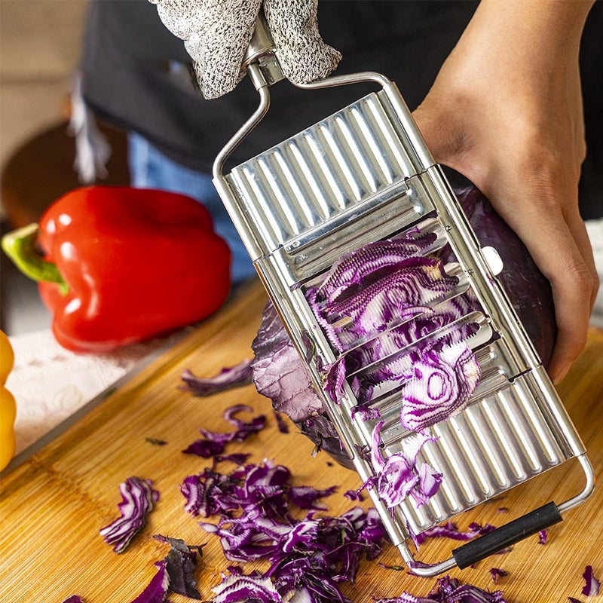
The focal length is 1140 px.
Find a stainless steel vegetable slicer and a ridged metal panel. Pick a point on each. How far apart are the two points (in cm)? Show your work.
Stainless steel vegetable slicer: pixel (364, 209), depth ≈ 60.7 cm
Ridged metal panel: pixel (322, 171), depth ≈ 60.5 cm
Gap in the image plane ≈ 3.0 cm
Depth gap = 60.7 - 60.5 = 0.2 cm
Distance = sqrt(gap in the image plane^2 + depth gap^2) = sqrt(3.0^2 + 0.2^2) = 3.0 cm
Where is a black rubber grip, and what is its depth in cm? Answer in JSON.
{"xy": [506, 535], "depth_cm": 61.8}
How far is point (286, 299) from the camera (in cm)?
61.0
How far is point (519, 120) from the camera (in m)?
0.696
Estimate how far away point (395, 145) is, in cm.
60.6
